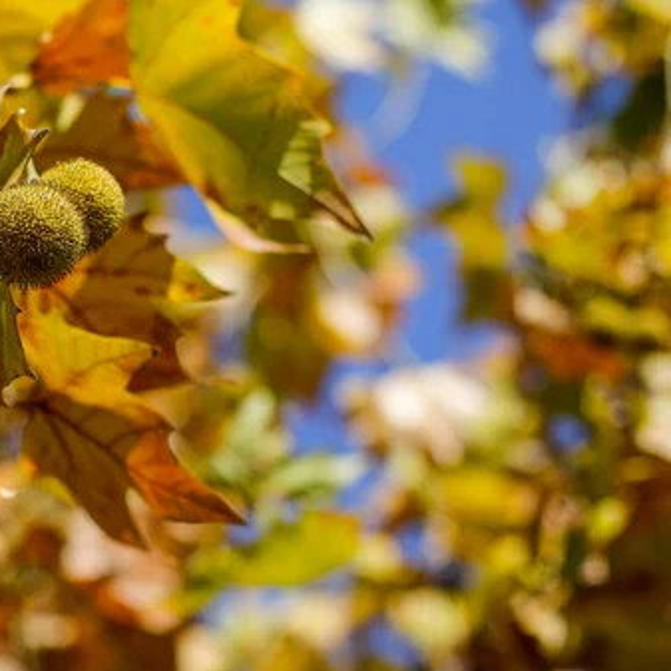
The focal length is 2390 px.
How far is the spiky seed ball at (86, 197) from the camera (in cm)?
66.0
